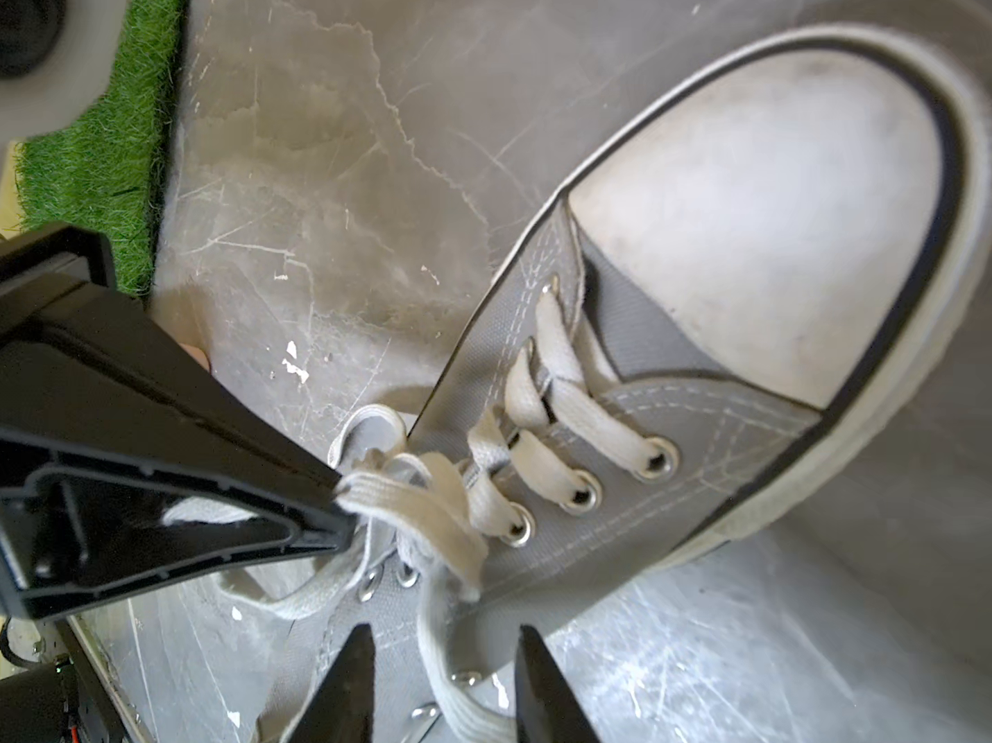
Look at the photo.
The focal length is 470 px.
Measure how far the shoe at (723, 306) sits above or below the gripper's centerline in the wrist view.
Answer: 6.0 cm up
How far left or right should I steer the arm to line up with the shoe at (723, 306)?
Answer: 5.4 cm right
Distance from the jaw tips to the shoe at (723, 306) along the approach axis?
Answer: 2.4 cm
